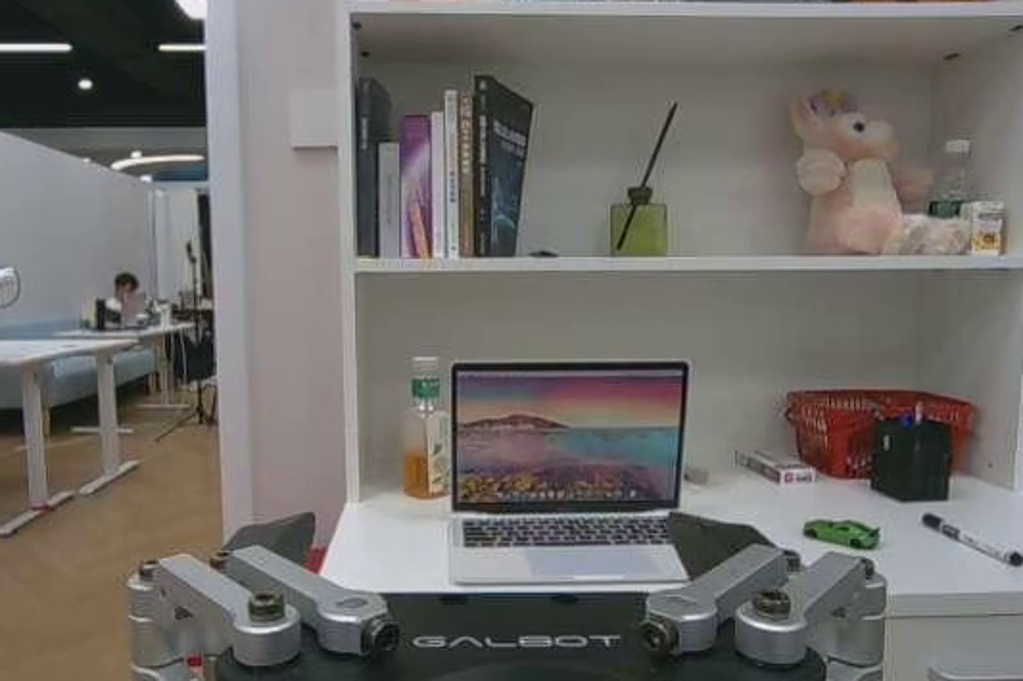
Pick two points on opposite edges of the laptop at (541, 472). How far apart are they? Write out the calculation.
Actual size ≈ 29.4 cm
Endpoints: (453, 472), (680, 472)
Size in pixels = 680 - 453 = 227 px
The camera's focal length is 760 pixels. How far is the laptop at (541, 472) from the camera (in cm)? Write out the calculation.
Depth = focal length × actual size / size in pixels = 760 × 29.4 / 227 = 98.4 cm
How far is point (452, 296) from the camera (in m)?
1.289
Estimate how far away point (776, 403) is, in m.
1.323
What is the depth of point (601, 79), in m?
1.249
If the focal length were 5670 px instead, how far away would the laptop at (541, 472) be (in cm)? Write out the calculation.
Depth = focal length × actual size / size in pixels = 5670 × 29.4 / 227 = 734.4 cm
